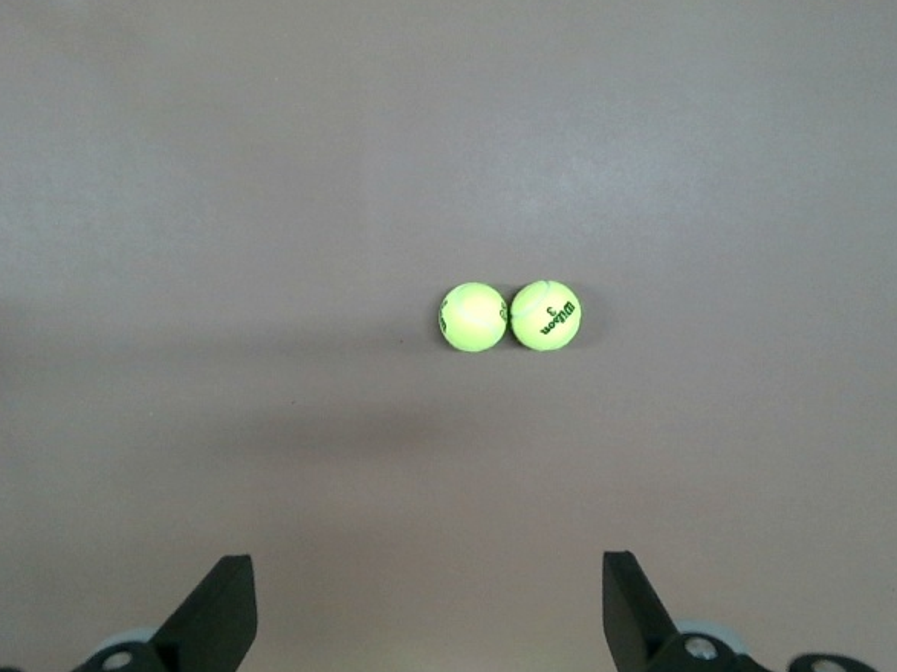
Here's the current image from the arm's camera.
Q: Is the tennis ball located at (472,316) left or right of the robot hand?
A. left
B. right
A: B.
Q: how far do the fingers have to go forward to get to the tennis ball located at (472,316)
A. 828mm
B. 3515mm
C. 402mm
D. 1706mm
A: C.
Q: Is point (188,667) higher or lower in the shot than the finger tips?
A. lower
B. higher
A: A.
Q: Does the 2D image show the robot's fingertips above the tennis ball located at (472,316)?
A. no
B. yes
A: A.
